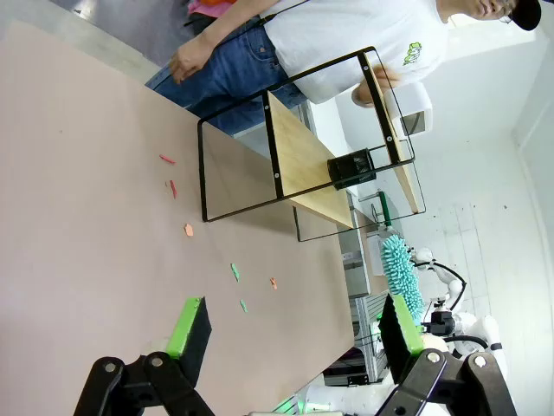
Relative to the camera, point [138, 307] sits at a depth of 382 mm.
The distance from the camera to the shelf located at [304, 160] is 596 mm.
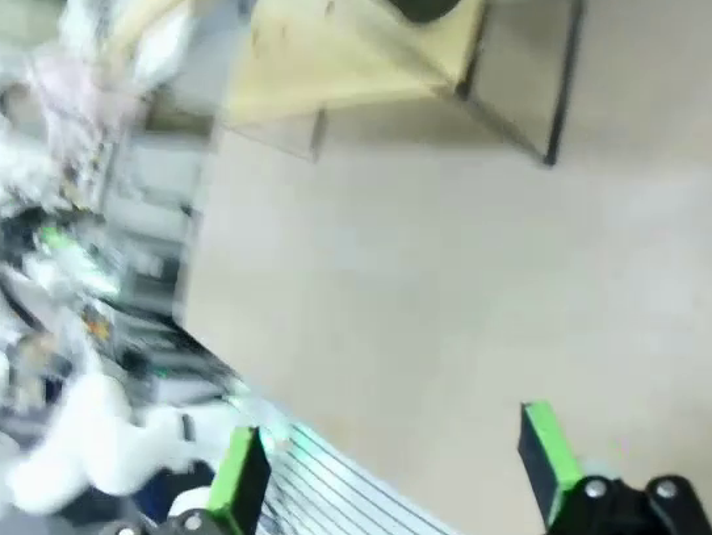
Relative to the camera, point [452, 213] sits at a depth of 569 mm.
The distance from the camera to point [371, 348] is 646 mm.
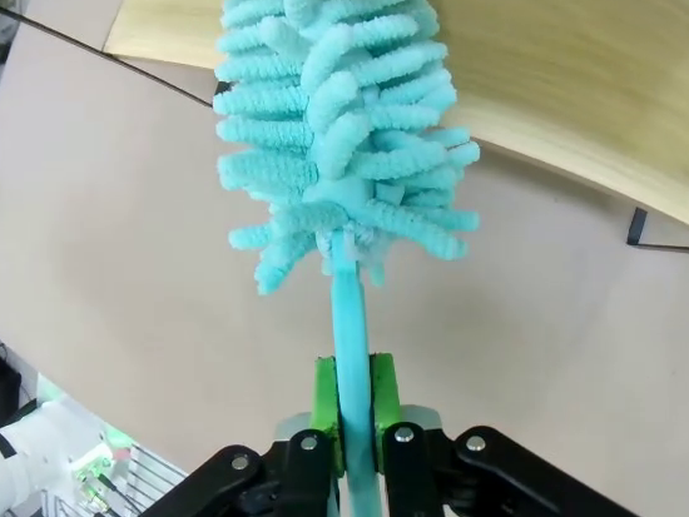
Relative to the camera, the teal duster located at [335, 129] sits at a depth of 107 mm.
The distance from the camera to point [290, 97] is 119 mm.
